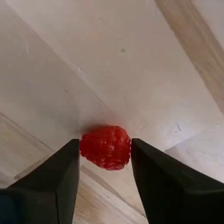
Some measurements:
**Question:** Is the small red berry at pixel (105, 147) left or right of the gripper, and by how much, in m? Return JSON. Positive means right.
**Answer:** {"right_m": -0.002}

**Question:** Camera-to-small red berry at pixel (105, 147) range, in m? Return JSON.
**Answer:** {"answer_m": 0.103}

